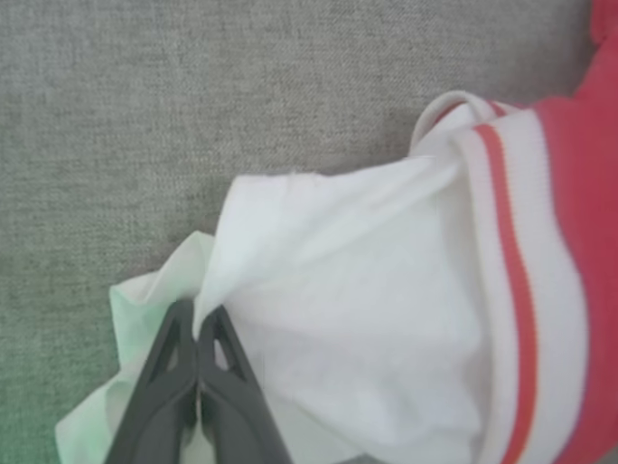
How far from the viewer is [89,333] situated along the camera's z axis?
8.9cm

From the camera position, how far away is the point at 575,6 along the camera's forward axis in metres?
0.16

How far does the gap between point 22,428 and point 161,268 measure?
0.04m

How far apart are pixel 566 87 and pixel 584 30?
0.02m

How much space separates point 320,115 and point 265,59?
0.067 ft

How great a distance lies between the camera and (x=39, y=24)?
0.319 ft

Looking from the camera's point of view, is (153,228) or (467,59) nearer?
(153,228)

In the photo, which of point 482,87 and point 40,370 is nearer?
point 40,370

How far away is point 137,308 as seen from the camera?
0.09m

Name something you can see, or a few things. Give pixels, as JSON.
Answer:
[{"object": "white sleeve", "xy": [350, 324]}]

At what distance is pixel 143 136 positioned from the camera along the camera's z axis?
10.1 centimetres

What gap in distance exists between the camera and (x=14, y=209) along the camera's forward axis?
0.09 m

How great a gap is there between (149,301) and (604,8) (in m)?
0.17

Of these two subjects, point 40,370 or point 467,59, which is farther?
point 467,59

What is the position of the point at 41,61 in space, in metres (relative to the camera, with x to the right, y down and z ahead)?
(-0.064, -0.042, 0.096)

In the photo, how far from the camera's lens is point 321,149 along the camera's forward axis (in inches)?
4.56

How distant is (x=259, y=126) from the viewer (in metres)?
0.11

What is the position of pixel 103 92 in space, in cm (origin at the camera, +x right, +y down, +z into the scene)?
(-4.9, -3.4, 9.9)
